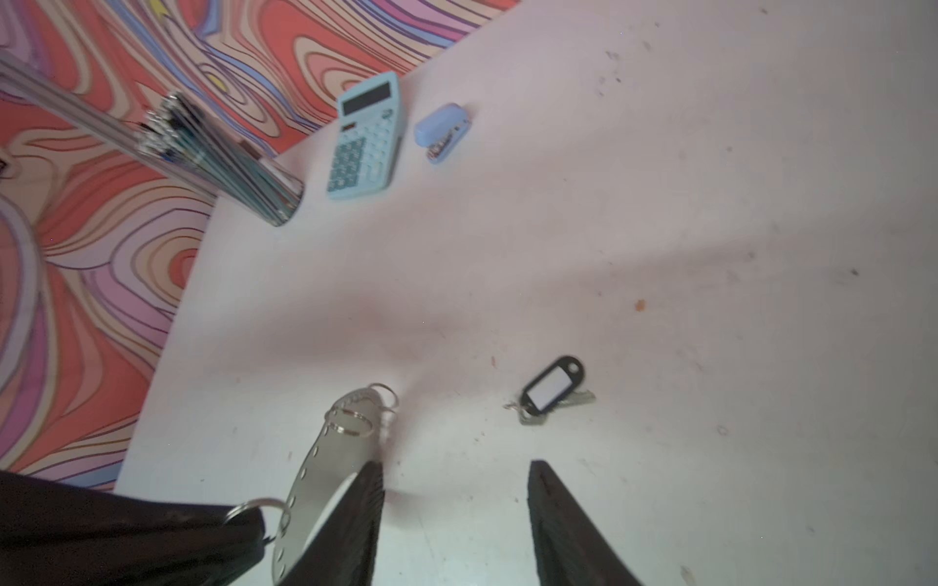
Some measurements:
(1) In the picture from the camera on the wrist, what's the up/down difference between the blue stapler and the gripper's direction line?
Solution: up 0.077 m
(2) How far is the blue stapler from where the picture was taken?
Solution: approximately 0.366 m
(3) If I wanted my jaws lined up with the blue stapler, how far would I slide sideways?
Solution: left 0.016 m
